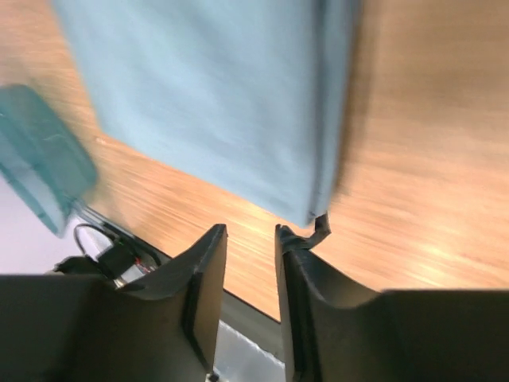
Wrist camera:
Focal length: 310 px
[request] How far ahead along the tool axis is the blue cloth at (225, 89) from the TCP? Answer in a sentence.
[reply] The approach-axis offset between the TCP and the blue cloth at (225, 89) is 89 mm.
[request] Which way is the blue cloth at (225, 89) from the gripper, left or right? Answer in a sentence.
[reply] In the photo, the blue cloth at (225, 89) is found to the left of the gripper.
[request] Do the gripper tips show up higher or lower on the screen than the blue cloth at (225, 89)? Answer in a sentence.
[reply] The gripper tips are lower in the camera image.
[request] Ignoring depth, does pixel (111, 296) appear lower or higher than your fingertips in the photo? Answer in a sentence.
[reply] Pixel (111, 296) is lower in the photo.
